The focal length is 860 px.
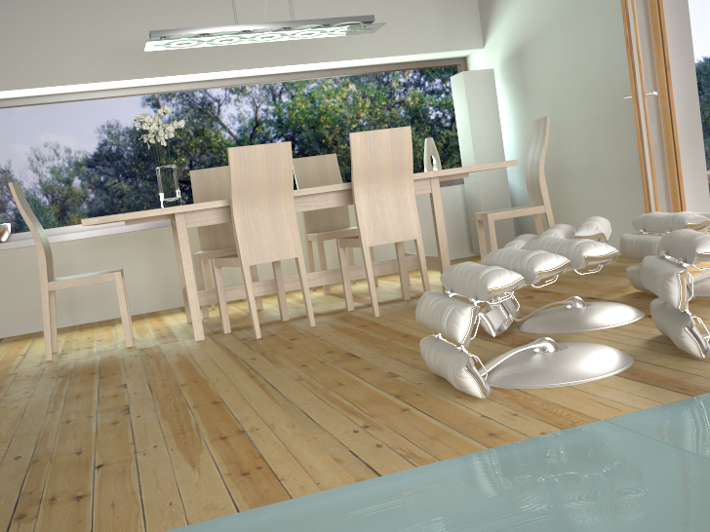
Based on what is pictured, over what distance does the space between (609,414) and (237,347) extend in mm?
2478

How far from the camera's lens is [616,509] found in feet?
5.54

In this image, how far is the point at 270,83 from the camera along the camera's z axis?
7.42 m

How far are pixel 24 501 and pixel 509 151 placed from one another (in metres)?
5.68

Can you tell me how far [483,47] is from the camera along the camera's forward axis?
295 inches

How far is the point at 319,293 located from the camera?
6.36 metres

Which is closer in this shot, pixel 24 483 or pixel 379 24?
pixel 24 483

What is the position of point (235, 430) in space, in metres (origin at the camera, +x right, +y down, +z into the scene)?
(-0.38, 0.52, 2.78)

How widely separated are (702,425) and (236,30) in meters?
3.99

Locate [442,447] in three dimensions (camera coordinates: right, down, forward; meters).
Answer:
(0.23, 0.48, 2.26)

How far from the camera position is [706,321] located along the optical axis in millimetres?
3341

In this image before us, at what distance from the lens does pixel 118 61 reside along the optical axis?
21.9 feet

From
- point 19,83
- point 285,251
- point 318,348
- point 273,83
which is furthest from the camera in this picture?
point 273,83

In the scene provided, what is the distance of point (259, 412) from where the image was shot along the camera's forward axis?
2.96 metres

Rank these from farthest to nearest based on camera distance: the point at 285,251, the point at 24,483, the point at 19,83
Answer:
the point at 19,83
the point at 285,251
the point at 24,483

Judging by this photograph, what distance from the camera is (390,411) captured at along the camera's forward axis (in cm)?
271

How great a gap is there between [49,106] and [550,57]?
3.93 m

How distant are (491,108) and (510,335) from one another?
3.81 m

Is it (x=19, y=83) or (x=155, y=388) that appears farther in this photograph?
(x=19, y=83)

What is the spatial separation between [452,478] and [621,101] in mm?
4288

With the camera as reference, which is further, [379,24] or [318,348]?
[379,24]

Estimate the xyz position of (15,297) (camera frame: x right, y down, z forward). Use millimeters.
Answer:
(-2503, 233, 6529)

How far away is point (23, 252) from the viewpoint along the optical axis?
257 inches
